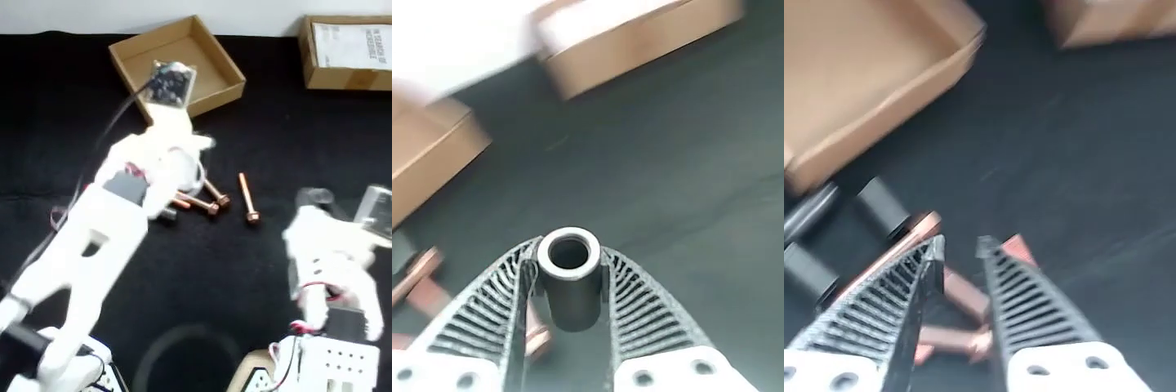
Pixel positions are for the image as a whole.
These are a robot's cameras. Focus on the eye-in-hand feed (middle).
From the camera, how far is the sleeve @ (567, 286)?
114 millimeters
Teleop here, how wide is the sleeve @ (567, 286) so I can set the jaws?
20 millimeters
